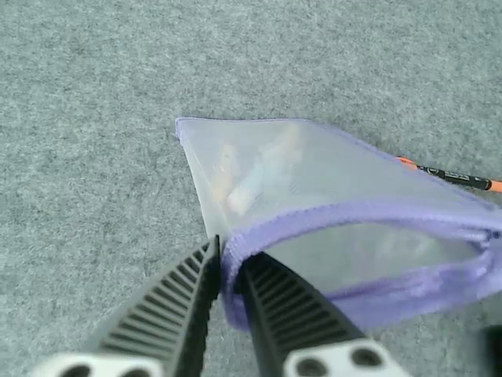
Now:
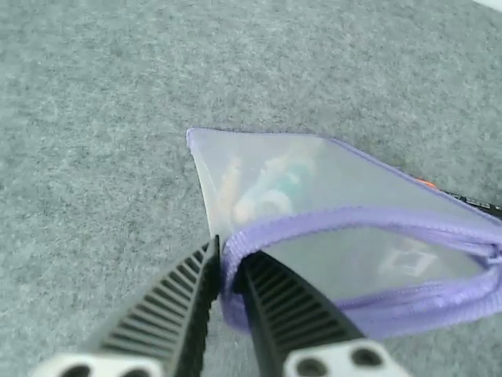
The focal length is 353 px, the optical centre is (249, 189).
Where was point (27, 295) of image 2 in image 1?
[5, 306]
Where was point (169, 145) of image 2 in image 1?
[138, 142]
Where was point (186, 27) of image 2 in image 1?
[147, 18]
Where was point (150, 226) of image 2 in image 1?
[126, 226]
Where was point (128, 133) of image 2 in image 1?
[95, 132]
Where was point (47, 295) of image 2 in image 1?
[25, 305]
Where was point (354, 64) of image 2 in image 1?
[323, 43]
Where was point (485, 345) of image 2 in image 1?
[472, 318]
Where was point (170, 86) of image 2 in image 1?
[135, 80]
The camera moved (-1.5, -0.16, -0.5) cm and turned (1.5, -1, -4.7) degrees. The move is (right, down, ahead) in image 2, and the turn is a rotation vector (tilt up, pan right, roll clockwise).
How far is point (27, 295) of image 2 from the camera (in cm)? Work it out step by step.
In image 1: (5, 306)
Lens distortion: small
Without the rotation = (5, 306) rotated by (-1.5, 1, 4.7) degrees = (3, 295)
Shift in x = 3 - 27 = -24 px
Pixels from centre = 3 - 249 = -246 px
Depth = (focal length * move right - pixels from centre * move ahead) / shift = (353 * (-1.5) - (-246) * (-0.5)) / (-24) = (-529.5 - 123) / (-24) = -652.5 / (-24) = 27.2 cm
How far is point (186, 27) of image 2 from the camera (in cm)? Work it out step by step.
In image 1: (147, 18)
Lens distortion: small
Without the rotation = (147, 18) rotated by (-1.5, 1, 4.7) degrees = (169, 23)
Shift in x = 169 - 186 = -17 px
Pixels from centre = 169 - 249 = -80 px
Depth = (focal length * move right - pixels from centre * move ahead) / shift = (353 * (-1.5) - (-80) * (-0.5)) / (-17) = (-529.5 - 40) / (-17) = -569.5 / (-17) = 33.5 cm
